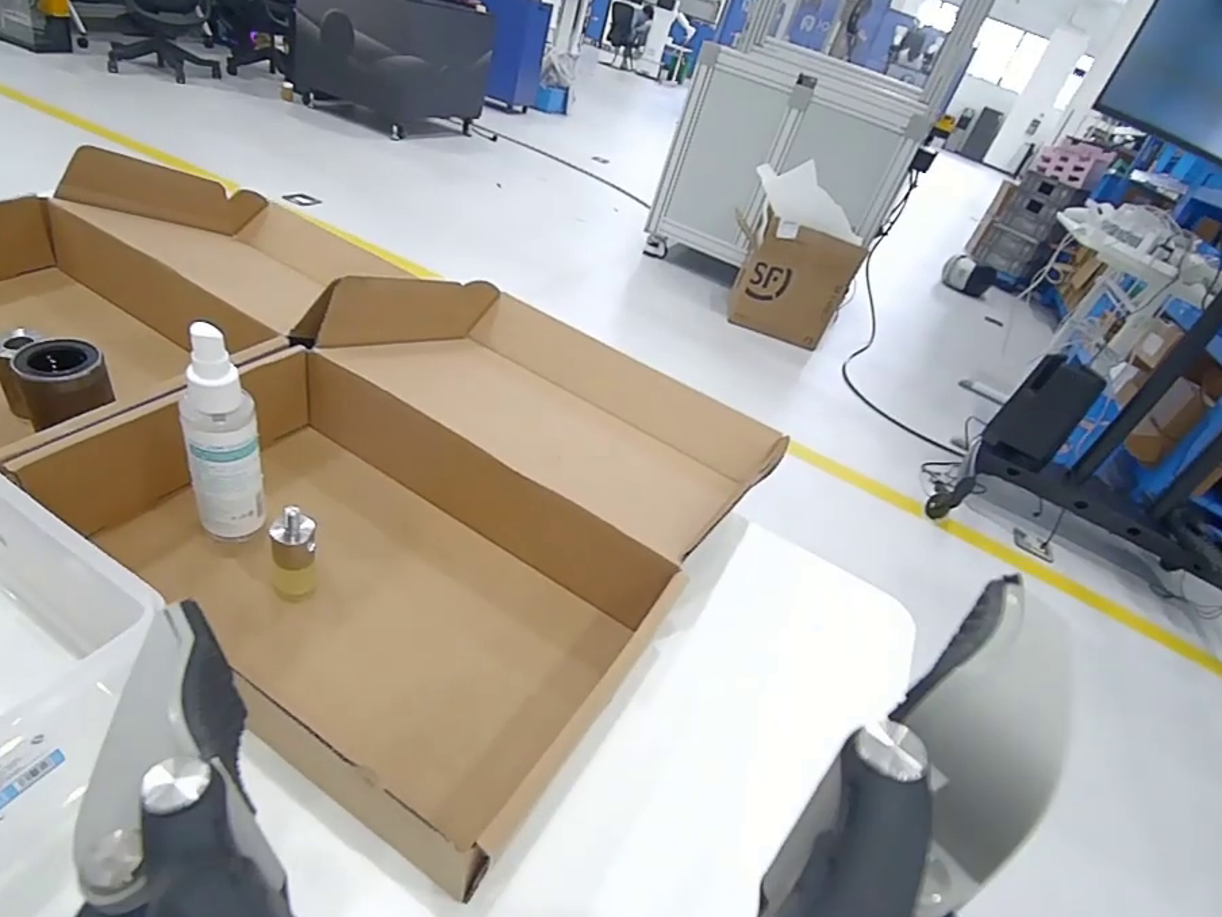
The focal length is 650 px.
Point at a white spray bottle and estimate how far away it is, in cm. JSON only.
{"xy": [222, 434], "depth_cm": 35.8}
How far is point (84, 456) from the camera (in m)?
0.36
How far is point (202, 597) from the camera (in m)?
0.38
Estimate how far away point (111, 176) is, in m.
0.58
